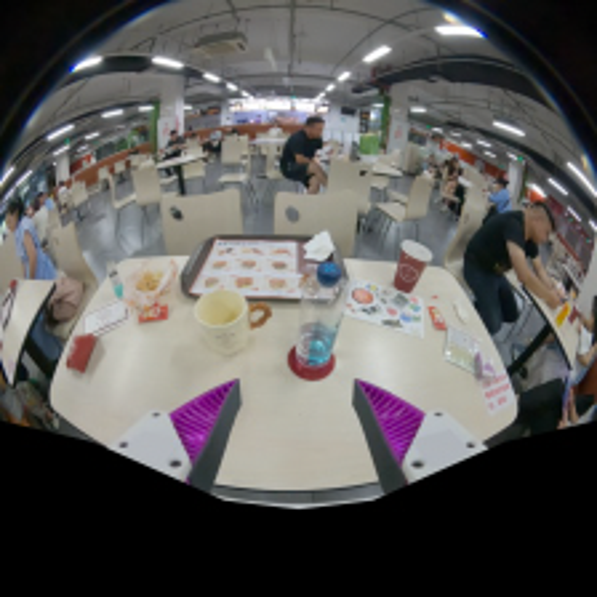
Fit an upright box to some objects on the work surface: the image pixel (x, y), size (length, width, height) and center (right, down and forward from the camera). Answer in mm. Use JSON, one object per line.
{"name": "cream mug", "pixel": [222, 315], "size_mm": [130, 98, 102], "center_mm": [-122, 46, 425]}

